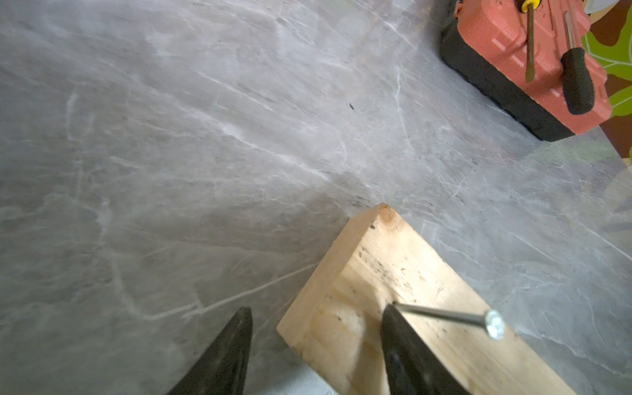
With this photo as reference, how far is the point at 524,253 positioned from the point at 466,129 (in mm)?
125

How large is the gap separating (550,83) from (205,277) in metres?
0.352

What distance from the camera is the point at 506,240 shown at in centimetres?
20.3

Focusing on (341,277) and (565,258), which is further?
(565,258)

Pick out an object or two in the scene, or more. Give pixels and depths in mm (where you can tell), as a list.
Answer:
- wooden block (393, 291): 103 mm
- tool case (492, 40): 221 mm
- nail (444, 314)
- table (205, 153): 134 mm

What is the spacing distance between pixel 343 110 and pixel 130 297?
17.5 cm

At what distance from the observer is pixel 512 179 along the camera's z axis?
0.235m

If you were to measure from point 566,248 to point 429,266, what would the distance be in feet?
0.775

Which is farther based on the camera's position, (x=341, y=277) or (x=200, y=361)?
(x=341, y=277)

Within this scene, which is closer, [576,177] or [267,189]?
[267,189]

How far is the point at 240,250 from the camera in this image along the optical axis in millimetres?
125

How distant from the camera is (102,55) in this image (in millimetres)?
131

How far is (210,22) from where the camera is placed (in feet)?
0.541

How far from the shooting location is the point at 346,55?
0.206 m

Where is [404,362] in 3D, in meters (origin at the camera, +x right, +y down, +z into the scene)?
(0.029, 0.051, 0.072)

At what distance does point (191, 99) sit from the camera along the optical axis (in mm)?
142

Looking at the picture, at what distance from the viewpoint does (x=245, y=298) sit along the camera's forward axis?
119 millimetres

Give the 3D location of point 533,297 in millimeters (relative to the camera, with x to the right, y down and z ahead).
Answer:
(190, 84, 193)
